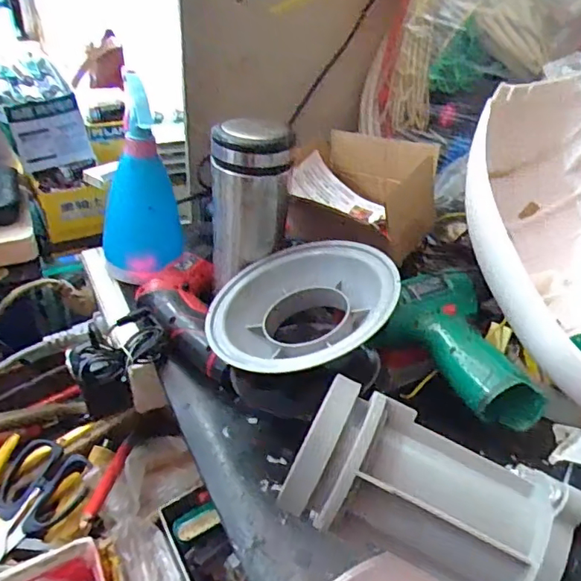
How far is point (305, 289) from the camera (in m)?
0.42
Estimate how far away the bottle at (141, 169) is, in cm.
54.5
